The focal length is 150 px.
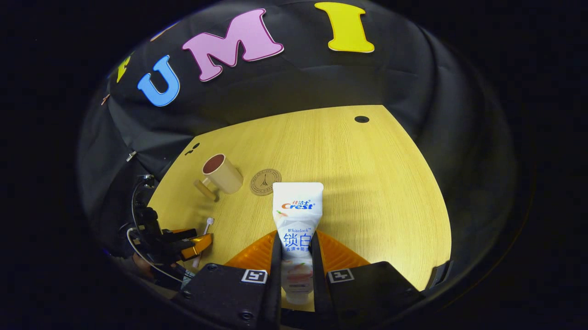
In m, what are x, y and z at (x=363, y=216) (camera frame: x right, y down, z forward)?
(0.128, 0.099, 0.242)

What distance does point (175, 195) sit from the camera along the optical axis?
0.457m

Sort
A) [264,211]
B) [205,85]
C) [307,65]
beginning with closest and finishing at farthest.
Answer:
[264,211], [307,65], [205,85]

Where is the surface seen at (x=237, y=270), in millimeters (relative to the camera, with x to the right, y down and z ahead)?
(-34, 69, 64)

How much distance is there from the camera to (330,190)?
0.992 feet

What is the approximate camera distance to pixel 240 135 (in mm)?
600

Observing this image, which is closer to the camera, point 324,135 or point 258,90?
point 324,135

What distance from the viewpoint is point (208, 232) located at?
0.301m

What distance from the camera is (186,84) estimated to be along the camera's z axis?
1.333 feet

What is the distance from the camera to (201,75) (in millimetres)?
387

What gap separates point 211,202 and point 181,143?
0.730 metres

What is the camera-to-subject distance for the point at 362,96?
18.37 inches

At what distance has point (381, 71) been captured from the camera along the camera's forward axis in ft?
1.115

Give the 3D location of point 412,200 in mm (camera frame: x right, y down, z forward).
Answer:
(238, 72, 222)

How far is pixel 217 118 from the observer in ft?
2.080

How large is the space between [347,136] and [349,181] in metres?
0.178

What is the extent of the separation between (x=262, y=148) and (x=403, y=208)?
0.445 m

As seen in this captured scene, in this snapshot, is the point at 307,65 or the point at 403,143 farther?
the point at 307,65

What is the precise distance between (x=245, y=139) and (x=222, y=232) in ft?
1.347

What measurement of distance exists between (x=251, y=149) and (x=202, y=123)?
0.443m

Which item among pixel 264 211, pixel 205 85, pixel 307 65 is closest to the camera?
pixel 264 211

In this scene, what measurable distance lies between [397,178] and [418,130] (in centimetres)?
44.1
